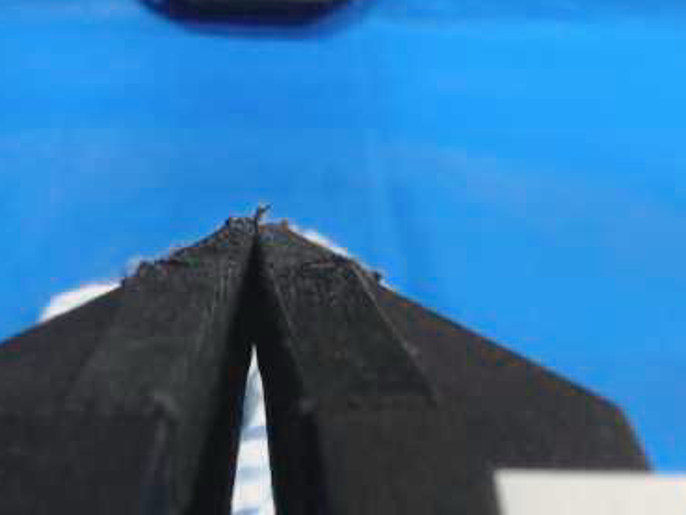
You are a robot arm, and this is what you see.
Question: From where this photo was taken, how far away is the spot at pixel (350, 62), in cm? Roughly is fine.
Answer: Approximately 72 cm.

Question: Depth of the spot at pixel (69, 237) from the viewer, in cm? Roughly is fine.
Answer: Approximately 57 cm.

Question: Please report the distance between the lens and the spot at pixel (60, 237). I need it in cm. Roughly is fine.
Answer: Approximately 57 cm.

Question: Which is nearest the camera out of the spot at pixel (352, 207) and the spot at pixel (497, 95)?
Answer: The spot at pixel (352, 207).

